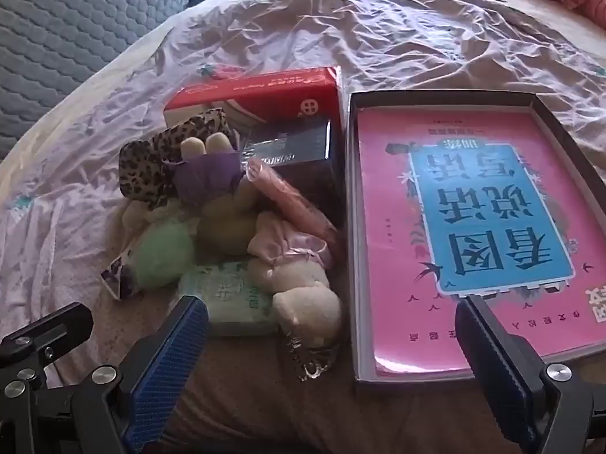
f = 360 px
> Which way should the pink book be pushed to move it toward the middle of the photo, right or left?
Left
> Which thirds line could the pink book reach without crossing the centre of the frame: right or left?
Right
